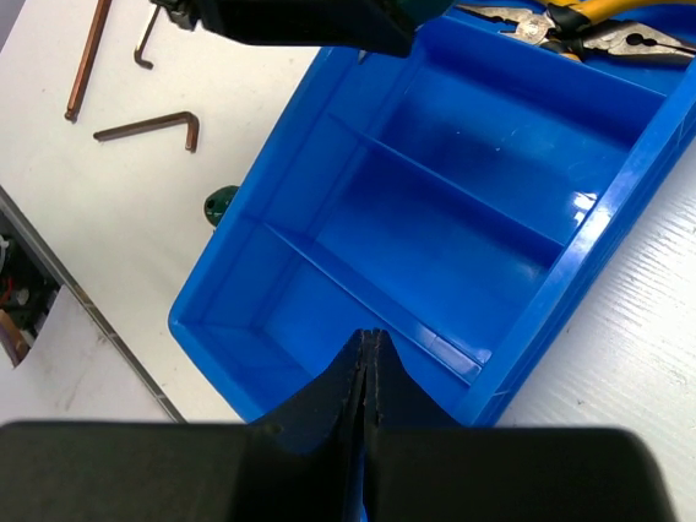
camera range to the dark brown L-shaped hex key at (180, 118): 46.3 cm
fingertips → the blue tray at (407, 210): 19.9 cm
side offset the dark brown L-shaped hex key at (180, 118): 20.2 cm to the left
